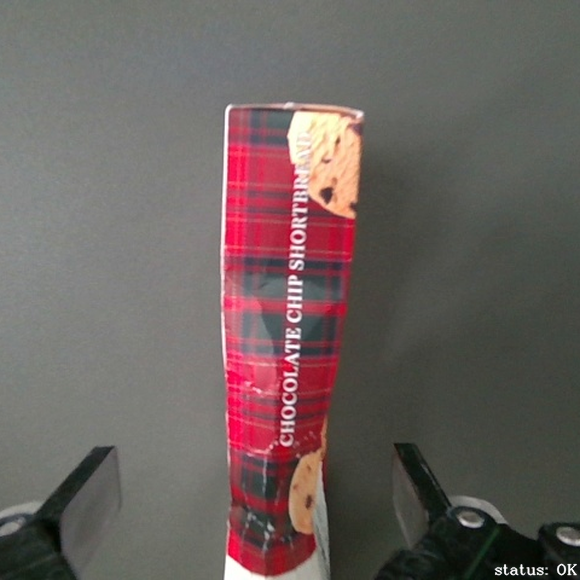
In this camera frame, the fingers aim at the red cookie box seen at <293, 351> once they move up.
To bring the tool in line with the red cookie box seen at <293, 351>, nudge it right.
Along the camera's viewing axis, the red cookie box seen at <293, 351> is 14.3cm out.
